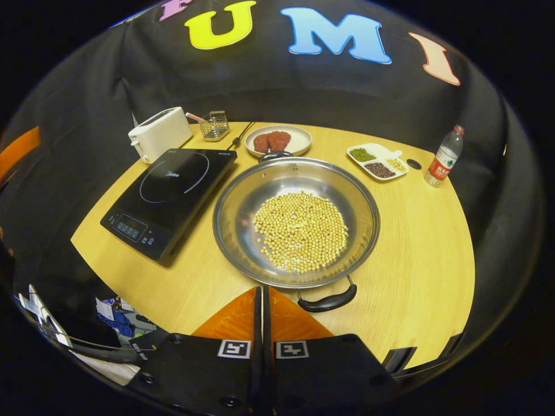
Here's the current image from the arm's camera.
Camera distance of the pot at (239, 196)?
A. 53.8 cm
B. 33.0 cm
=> B
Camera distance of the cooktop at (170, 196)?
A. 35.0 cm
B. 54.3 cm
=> A
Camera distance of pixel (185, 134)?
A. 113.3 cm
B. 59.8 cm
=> B
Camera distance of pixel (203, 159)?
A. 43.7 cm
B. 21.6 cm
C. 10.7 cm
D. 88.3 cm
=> A
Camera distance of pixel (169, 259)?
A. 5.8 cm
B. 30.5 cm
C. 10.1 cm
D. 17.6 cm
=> B
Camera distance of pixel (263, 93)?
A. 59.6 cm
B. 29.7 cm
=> A
